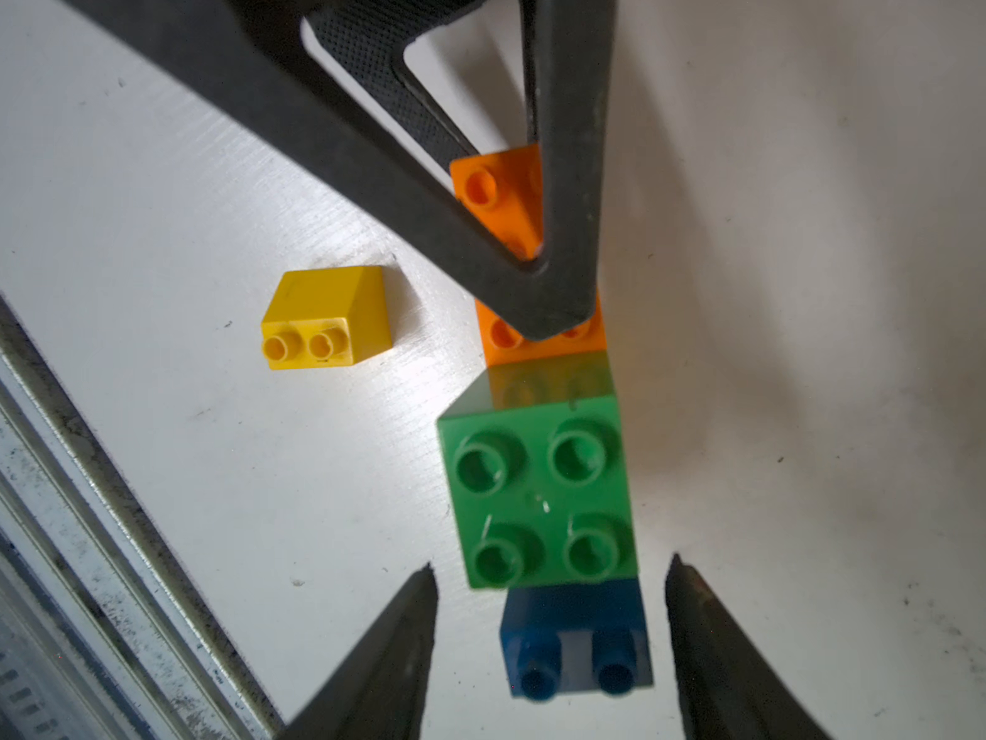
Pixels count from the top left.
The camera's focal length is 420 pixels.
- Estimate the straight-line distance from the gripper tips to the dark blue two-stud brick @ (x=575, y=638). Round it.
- 1 centimeter.
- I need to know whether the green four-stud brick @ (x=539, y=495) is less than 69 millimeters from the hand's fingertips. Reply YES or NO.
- YES.
